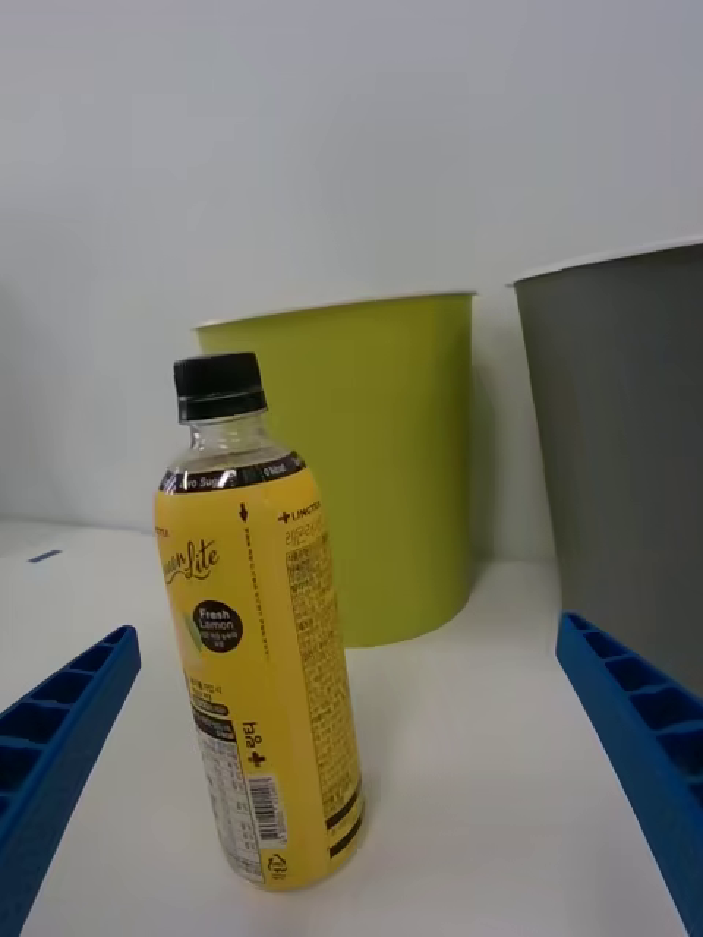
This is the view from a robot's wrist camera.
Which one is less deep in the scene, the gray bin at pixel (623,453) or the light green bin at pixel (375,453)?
the gray bin
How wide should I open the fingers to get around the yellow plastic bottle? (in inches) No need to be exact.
2 inches
